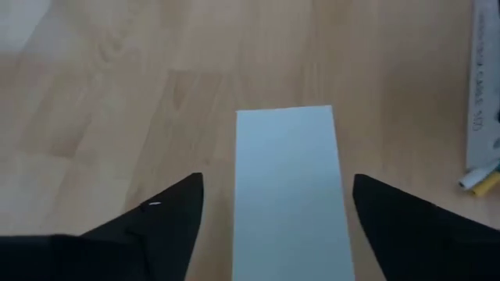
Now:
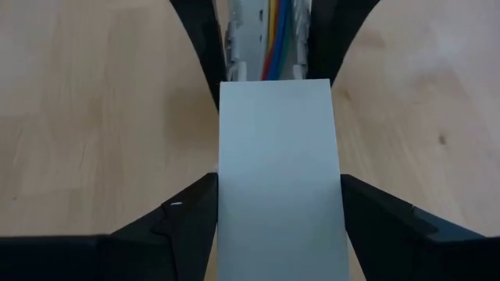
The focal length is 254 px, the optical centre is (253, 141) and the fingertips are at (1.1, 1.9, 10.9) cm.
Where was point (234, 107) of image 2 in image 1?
out of view
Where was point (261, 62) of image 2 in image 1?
out of view
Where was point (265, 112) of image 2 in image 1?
out of view
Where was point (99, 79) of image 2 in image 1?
[302, 42]
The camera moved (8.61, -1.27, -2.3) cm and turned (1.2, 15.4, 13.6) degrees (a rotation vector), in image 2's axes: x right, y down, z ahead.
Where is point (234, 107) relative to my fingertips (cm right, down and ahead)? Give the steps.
In image 1: out of view, so can't triangulate
Depth ≈ 11.6 cm
Right of the camera = (x − centre x) × depth / focal length = (234 − 253) × 11.6 / 254 = -0.9 cm
Down from the camera = (y − centre y) × depth / focal length = (107 − 141) × 11.6 / 254 = -1.6 cm
From the fingertips = (right, down, depth) − fingertips = (-0.9, -1.6, 11.6) − (1.1, 1.9, 10.9) = (-2.0, -3.5, 0.7) cm
Is that point where the fingertips would close? no
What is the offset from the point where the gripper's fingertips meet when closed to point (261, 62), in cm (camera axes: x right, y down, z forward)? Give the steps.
In image 1: out of view, so can't triangulate
Depth ≈ 13.2 cm
Right of the camera = (x − centre x) × depth / focal length = (261 − 253) × 13.2 / 254 = 0.4 cm
Down from the camera = (y − centre y) × depth / focal length = (62 − 141) × 13.2 / 254 = -4.1 cm
From the fingertips = (right, down, depth) − fingertips = (0.4, -4.1, 13.2) − (1.1, 1.9, 10.9) = (-0.7, -6.0, 2.3) cm
Is that point where the fingertips would close? no
